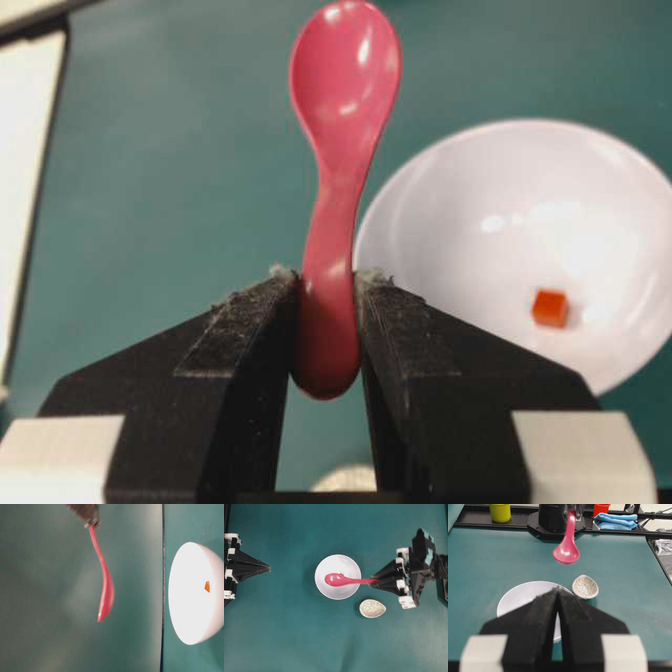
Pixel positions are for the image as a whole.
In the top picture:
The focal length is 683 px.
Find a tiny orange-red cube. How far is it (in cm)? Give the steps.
Location: (548, 306)
Endpoints: (547, 327), (553, 291)
Size in pixels = √((553 - 547)² + (327 - 291)²) = 36 px
Physical size ≈ 1.9 cm
Depth = focal length × physical size / size in pixels = 683 × 1.9 / 36 = 36.0 cm
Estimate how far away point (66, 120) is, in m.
0.606
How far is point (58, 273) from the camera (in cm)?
50.8
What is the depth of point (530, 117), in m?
0.445
